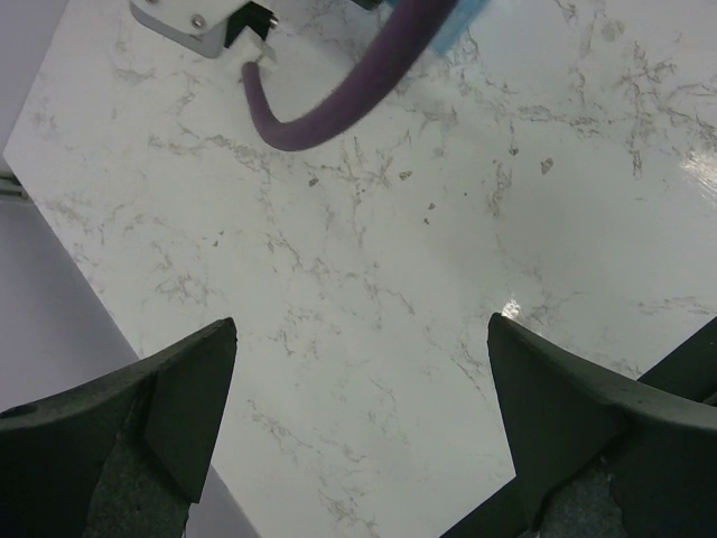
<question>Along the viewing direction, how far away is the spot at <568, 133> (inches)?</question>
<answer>It's roughly 11.7 in from the lens.</answer>
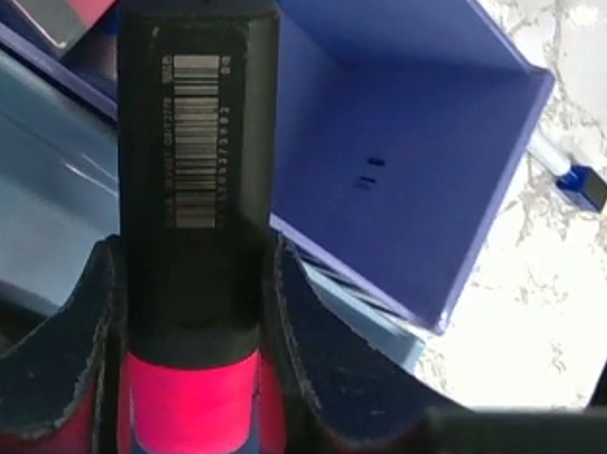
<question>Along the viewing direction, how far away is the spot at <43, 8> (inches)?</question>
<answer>It's roughly 6.3 in from the lens.</answer>
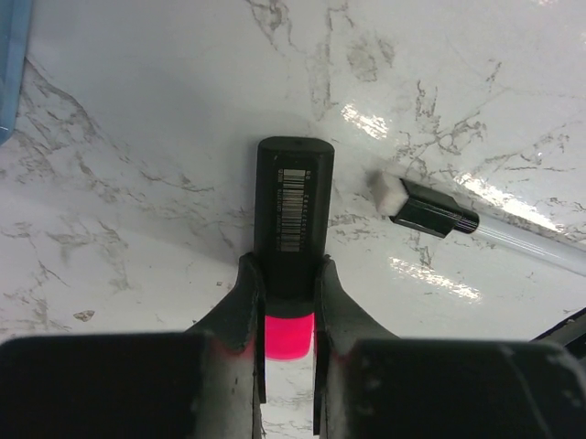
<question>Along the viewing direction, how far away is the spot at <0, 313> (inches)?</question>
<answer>It's roughly 6.5 in from the lens.</answer>
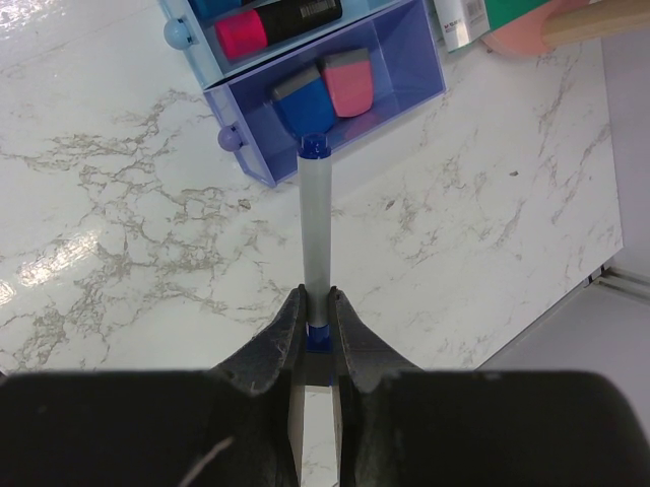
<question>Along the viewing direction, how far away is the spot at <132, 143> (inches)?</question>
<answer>It's roughly 11.9 in from the lens.</answer>
